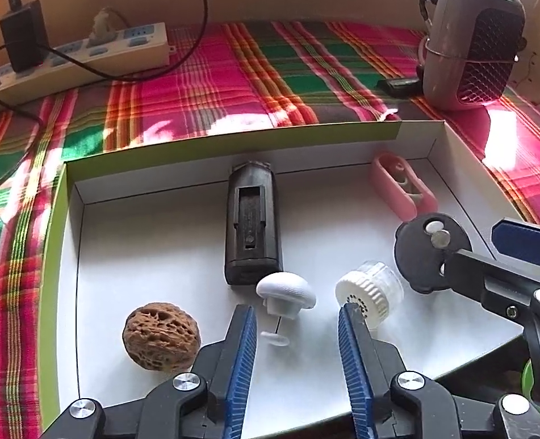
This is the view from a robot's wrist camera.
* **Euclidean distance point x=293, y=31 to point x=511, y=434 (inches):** 17.6
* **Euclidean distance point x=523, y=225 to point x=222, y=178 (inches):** 6.5
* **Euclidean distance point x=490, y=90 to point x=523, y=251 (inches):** 8.7
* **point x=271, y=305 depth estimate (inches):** 5.7
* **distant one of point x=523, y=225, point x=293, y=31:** point x=293, y=31
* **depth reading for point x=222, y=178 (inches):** 8.1
